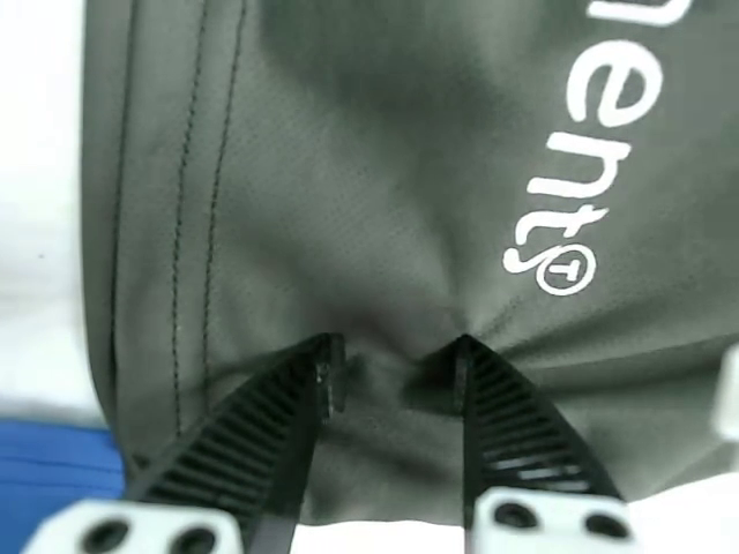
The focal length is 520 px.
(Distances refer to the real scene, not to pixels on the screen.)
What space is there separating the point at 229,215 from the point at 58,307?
0.152 ft

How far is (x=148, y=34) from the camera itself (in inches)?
3.71

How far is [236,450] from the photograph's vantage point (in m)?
0.090

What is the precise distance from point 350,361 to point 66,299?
6.5 centimetres

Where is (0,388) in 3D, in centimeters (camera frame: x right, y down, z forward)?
(-8.9, 2.7, 12.5)

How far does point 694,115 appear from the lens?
0.106 meters

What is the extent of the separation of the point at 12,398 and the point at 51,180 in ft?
0.190

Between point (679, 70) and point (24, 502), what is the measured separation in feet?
0.587

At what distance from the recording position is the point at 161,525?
71 millimetres

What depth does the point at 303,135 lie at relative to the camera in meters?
0.102

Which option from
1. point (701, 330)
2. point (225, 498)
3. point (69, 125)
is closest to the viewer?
point (225, 498)

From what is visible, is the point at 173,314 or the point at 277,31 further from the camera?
the point at 173,314

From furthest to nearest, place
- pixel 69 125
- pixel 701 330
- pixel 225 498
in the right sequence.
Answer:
pixel 701 330, pixel 69 125, pixel 225 498

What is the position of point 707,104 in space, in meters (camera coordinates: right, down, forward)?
(0.068, -0.035, 0.105)

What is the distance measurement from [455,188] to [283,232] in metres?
0.037

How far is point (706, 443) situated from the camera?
14.0 centimetres

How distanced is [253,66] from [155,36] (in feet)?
0.059

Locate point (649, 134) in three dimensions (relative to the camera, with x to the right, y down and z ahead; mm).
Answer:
(58, -29, 108)

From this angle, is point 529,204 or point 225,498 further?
point 529,204

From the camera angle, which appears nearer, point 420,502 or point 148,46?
point 148,46

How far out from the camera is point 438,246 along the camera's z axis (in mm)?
114

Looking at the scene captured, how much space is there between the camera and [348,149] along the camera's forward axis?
0.104m

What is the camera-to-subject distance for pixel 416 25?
0.311 feet
